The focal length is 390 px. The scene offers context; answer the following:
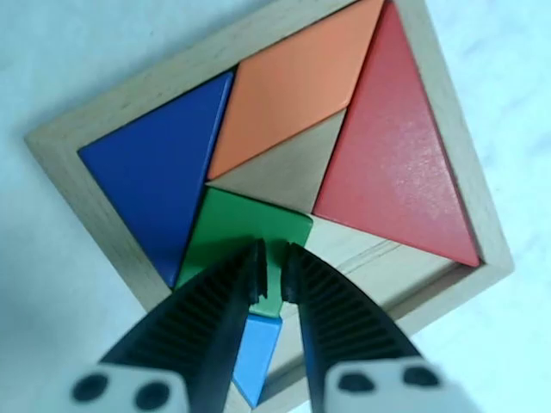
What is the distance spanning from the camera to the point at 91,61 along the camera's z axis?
112mm

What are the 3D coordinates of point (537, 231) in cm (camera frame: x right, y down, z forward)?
(10.3, 1.0, 15.9)

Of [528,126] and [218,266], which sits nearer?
[218,266]

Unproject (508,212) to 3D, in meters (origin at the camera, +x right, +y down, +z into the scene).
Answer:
(0.089, 0.002, 0.154)

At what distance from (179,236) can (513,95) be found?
129 millimetres

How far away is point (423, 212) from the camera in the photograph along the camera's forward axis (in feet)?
0.443

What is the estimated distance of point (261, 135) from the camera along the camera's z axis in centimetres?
11.6

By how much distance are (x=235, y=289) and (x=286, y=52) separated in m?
0.069

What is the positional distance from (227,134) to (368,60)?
0.049 meters

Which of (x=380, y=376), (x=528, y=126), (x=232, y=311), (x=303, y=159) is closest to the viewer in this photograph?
(x=380, y=376)

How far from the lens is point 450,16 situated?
13.2cm

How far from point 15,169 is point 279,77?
0.082 m

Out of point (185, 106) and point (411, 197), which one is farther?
point (411, 197)

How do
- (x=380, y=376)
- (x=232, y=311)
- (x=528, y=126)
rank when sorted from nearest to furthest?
(x=380, y=376) < (x=232, y=311) < (x=528, y=126)

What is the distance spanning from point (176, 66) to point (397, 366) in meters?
0.093

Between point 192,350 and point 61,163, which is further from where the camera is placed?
point 61,163

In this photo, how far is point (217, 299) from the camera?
3.89 inches

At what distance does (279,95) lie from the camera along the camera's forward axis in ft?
0.378

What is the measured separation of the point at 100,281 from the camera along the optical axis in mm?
124

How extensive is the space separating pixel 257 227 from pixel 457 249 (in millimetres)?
74

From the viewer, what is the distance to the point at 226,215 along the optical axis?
118mm

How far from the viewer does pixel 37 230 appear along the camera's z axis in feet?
0.386

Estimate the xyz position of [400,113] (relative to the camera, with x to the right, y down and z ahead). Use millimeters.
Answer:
(38, -30, 125)
